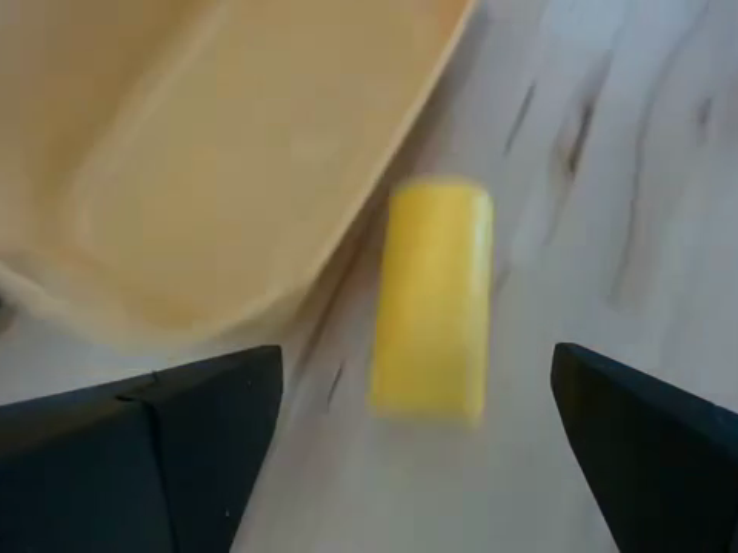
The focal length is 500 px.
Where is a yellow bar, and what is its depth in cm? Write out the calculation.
Location: (434, 297)
Edges: (425, 418), (445, 178)
Apparent size = √((445 - 425)² + (418 - 178)²) = 241 px
Physical size ≈ 6.0 cm
Distance from the camera = focal length × physical size / apparent size = 500 × 6.0 / 241 = 12.4 cm
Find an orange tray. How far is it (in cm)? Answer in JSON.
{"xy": [166, 171], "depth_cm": 16.0}
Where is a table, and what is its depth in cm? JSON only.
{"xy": [672, 185], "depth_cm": 15.8}
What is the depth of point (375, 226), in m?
0.158
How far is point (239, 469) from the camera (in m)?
0.084
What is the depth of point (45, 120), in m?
0.143
